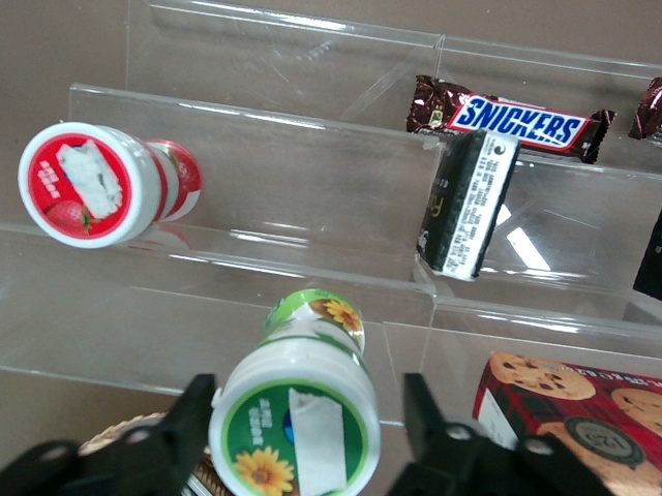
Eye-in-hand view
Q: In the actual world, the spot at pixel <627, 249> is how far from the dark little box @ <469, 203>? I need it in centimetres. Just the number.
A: 22.7
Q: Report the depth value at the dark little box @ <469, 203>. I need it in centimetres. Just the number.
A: 19.8
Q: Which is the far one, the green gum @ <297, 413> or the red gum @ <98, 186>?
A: red gum
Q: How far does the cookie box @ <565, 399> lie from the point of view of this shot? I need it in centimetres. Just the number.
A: 16.6
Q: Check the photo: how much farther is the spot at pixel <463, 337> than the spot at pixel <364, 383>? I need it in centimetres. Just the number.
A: 8.1
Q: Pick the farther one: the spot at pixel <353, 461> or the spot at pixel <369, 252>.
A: spot at pixel <369, 252>
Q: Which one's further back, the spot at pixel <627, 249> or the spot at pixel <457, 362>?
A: spot at pixel <627, 249>
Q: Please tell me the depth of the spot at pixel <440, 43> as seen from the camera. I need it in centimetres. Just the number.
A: 31.6
